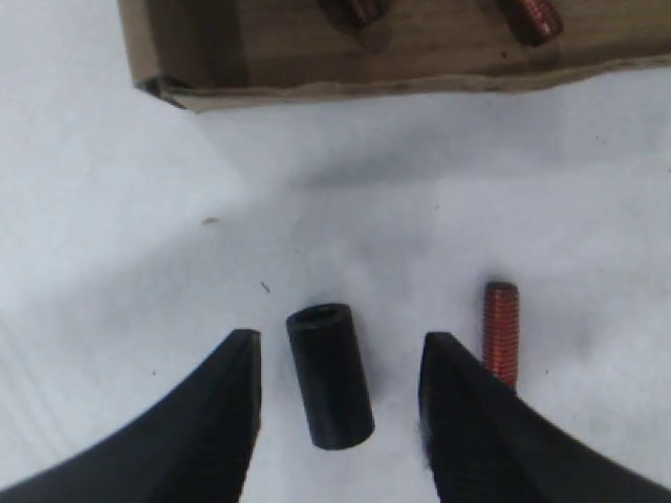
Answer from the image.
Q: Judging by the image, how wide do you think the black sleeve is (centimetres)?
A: 1.8
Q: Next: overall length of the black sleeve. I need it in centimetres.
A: 3.9
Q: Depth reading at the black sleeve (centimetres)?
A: 13.5
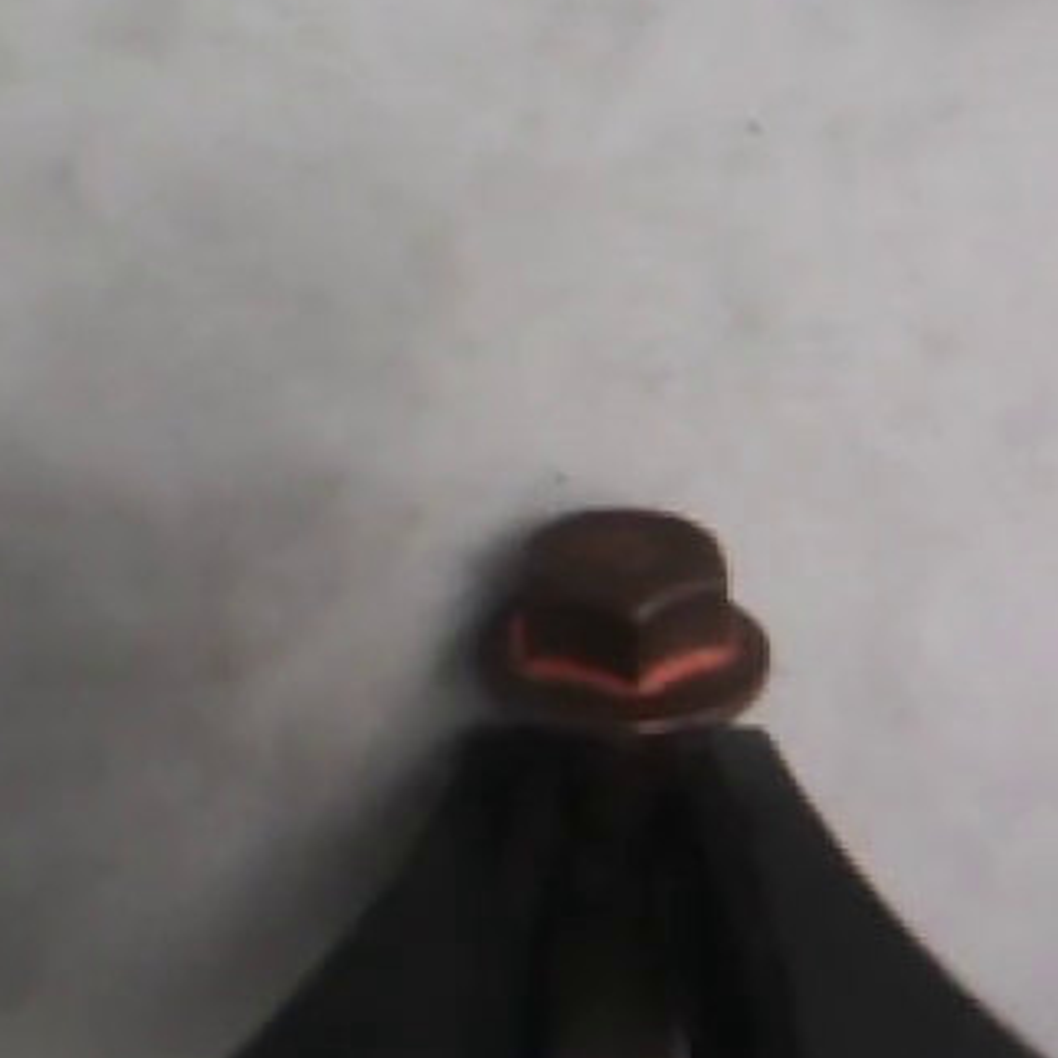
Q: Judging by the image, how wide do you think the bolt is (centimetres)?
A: 2.0
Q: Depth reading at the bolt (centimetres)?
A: 10.8
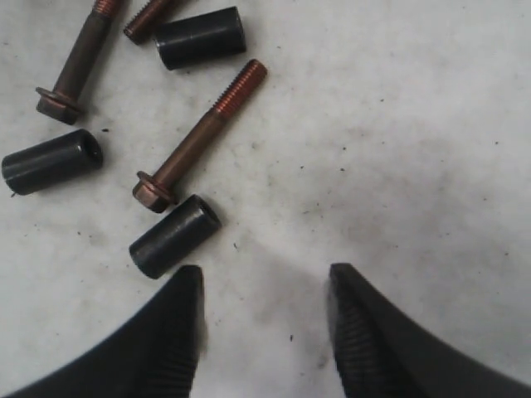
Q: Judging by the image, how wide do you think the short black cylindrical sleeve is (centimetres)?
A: 1.7
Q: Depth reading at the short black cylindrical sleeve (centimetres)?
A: 16.0
